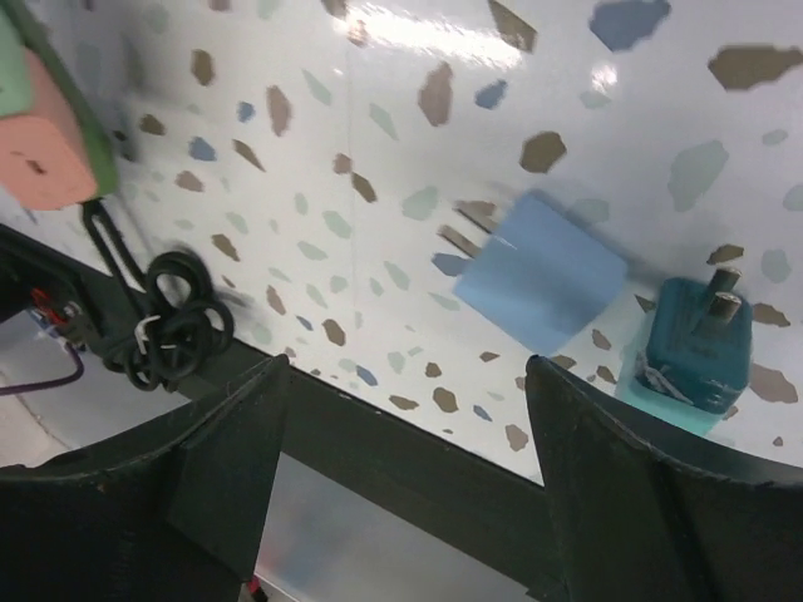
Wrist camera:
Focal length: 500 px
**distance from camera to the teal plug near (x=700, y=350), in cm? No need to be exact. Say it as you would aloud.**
Fourteen centimetres

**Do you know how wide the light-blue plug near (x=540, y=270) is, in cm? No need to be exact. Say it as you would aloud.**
Four centimetres

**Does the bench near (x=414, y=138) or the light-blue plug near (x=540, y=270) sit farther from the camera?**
The bench

